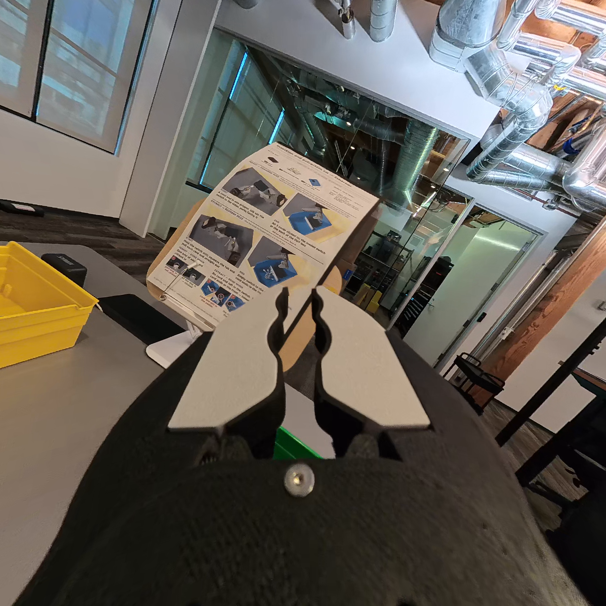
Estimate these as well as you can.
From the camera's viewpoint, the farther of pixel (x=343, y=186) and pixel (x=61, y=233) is pixel (x=61, y=233).
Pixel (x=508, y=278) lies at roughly 3.43 m from the camera.
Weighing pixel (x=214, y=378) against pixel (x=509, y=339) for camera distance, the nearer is pixel (x=214, y=378).
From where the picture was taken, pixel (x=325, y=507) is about 0.05 m away.
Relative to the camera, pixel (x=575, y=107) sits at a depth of 2.67 m.
